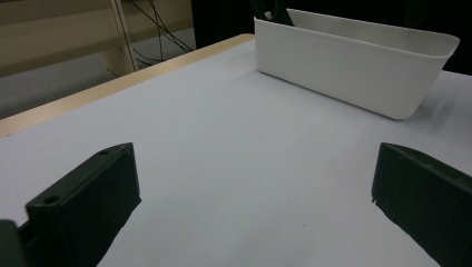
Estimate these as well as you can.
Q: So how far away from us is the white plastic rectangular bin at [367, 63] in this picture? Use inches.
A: approx. 12.4 inches
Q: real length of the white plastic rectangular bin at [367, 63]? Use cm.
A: approx. 25.7 centimetres
